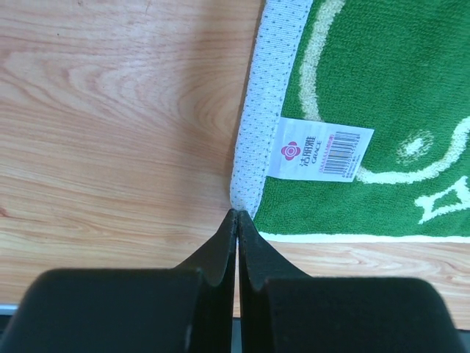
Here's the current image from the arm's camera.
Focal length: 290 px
Operator: Need to know how long the barcode label at pixel 345,143 is before moving on. Report lengths in cm.
Robot: 2.3
Operator: Measure the towel at pixel 380,65 to the barcode label at pixel 345,143, straight line. Report lengths in cm.
Robot: 3.7
Operator: the depth at the barcode label at pixel 345,143? Report lengths in cm.
Robot: 14.2
